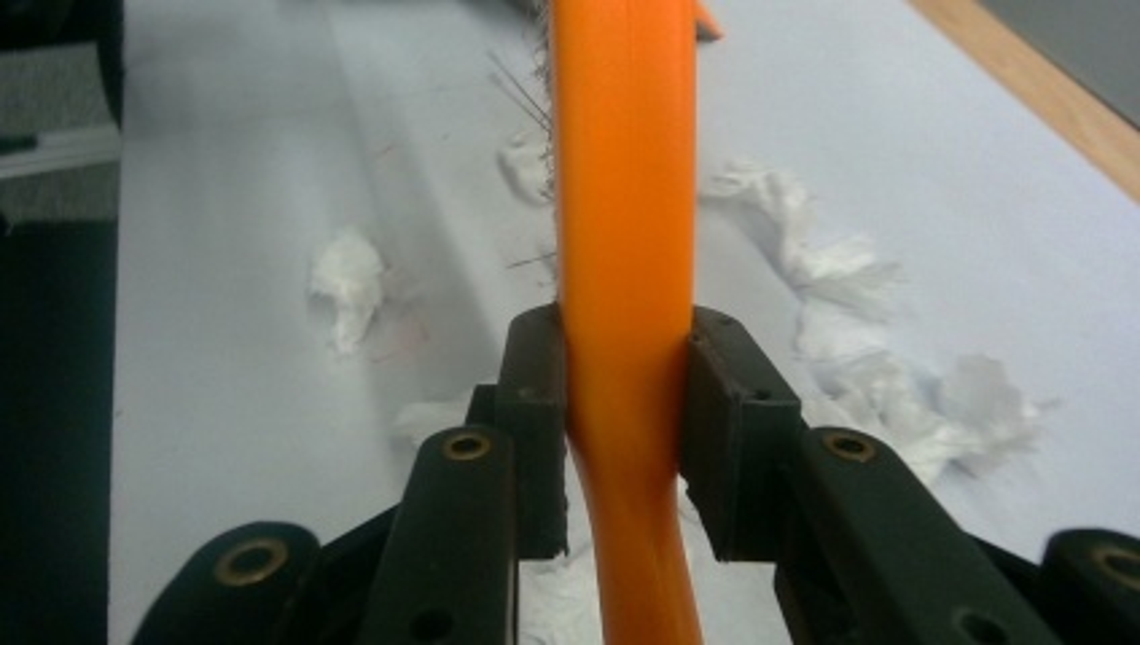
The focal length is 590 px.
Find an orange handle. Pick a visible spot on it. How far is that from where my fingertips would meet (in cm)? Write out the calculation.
Where the fingertips would meet: at (614, 367), depth ≈ 11.2 cm
Orange handle: at (622, 49), depth ≈ 8.3 cm
Forward = object depth − fingertip depth = 8.3 − 11.2 = -2.9 cm
Right of the fingertips ≈ -0.1 cm
Down from the fingertips ≈ -4.7 cm
Total distance = √(forward² + right² + down²) = √((-2.9)² + (-0.1)² + (-4.7)²) = 5.5 cm
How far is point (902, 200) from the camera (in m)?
0.303
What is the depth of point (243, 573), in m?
0.057
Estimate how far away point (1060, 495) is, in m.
0.223
